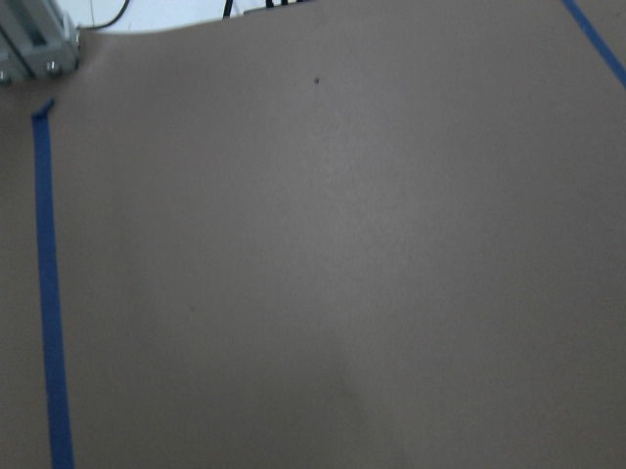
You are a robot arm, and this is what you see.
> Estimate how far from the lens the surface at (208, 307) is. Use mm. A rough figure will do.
249mm
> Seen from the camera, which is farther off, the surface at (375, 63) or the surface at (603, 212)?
the surface at (375, 63)
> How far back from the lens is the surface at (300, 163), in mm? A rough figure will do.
290mm
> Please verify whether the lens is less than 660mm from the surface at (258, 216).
yes
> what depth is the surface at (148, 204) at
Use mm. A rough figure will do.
276mm
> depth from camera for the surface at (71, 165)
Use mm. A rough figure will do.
287mm
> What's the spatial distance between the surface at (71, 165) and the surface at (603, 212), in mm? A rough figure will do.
333mm
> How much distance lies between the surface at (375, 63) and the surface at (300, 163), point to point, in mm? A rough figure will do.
101mm
